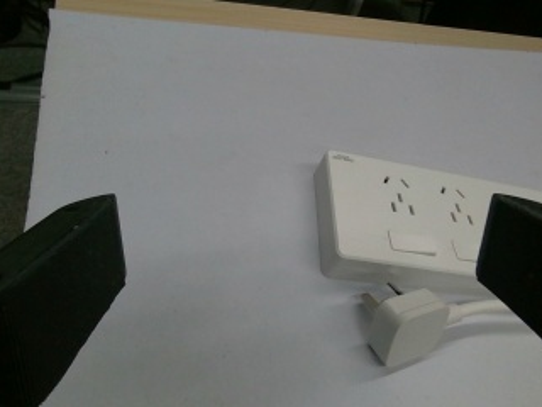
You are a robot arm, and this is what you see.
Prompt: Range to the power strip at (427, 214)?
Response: 24.0 centimeters

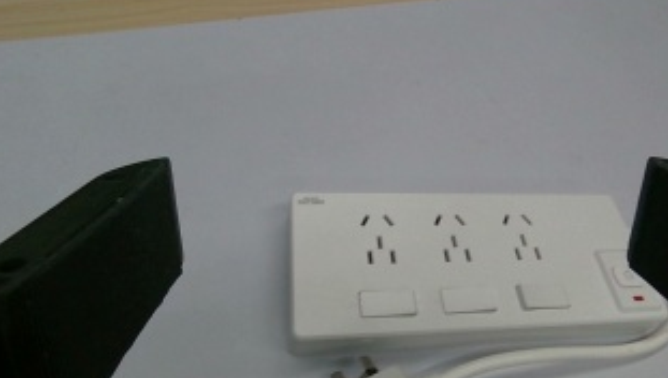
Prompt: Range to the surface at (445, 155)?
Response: 33.6 centimeters

